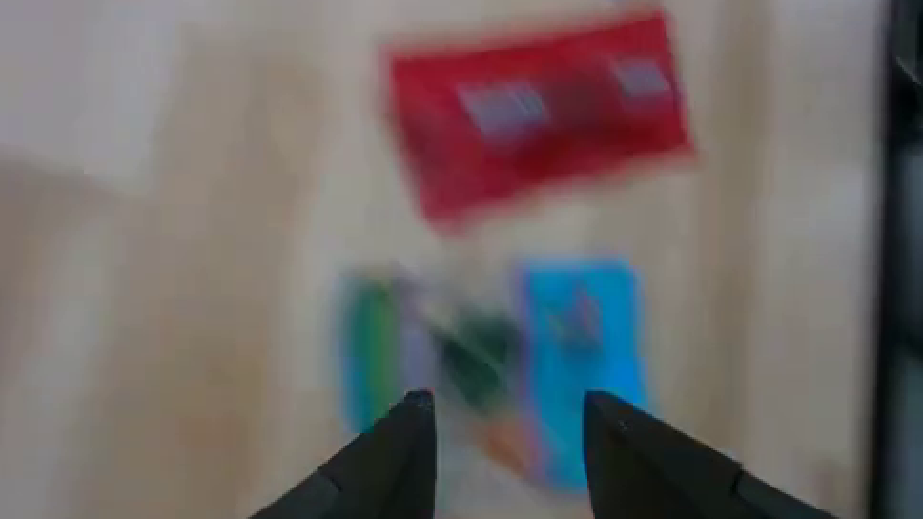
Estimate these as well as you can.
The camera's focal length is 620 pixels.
Your fingertips get to the red candy located at (x=533, y=111) if you move the hand 1.4 cm right, 4.7 cm up and 10.8 cm forward.
